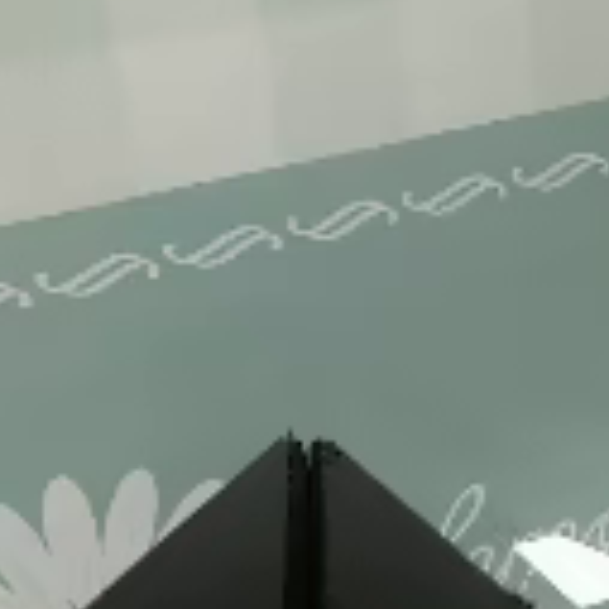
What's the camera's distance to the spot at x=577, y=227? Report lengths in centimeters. About 35.0 centimetres
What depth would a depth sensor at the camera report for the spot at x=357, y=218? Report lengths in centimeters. About 32.9 centimetres
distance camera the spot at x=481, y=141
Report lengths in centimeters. About 33.5 centimetres
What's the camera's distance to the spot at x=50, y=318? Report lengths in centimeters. About 30.9 centimetres
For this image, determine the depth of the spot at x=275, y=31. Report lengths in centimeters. About 31.0 centimetres
